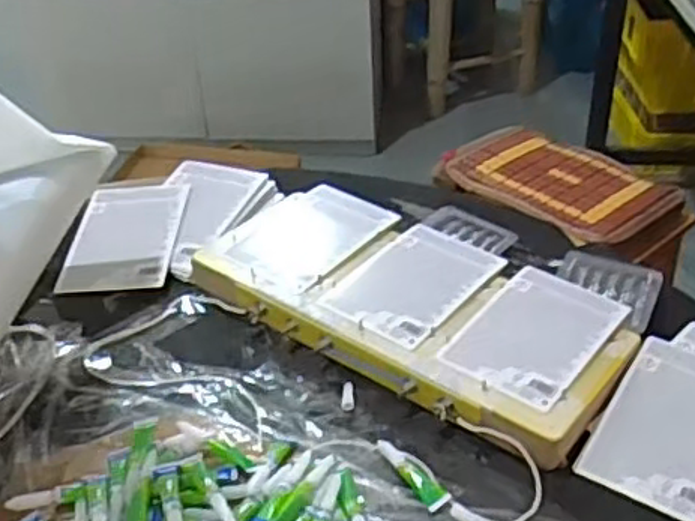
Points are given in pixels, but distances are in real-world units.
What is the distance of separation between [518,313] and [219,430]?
28.6 cm

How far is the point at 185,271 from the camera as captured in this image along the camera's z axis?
3.030ft

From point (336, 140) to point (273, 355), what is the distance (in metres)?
1.893

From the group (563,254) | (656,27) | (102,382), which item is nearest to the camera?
(102,382)

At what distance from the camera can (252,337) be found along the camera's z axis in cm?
85.1

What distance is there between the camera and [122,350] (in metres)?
0.838

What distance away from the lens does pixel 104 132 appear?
9.117ft

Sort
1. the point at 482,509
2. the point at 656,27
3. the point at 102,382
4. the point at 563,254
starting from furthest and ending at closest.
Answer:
the point at 656,27 → the point at 563,254 → the point at 102,382 → the point at 482,509

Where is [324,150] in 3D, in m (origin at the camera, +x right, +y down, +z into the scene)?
(-0.067, -0.336, 2.704)

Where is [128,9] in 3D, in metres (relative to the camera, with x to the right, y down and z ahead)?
(-0.639, -0.734, 2.637)

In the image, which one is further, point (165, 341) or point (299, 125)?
point (299, 125)

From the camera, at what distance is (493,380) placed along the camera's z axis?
0.747 meters

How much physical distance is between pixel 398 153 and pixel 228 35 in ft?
1.992

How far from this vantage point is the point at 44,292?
0.919 meters

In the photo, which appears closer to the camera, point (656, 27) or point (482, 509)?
point (482, 509)

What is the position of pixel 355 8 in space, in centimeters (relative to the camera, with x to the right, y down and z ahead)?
(2.2, -69.5, 243.4)

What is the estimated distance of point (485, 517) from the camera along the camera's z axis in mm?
670

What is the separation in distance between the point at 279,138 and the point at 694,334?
79.14 inches

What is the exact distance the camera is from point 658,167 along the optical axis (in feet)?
8.780

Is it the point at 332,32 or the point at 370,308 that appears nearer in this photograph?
the point at 370,308

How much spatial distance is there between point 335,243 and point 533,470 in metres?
0.326

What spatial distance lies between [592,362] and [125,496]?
40.1 cm

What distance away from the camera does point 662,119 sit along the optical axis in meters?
2.508
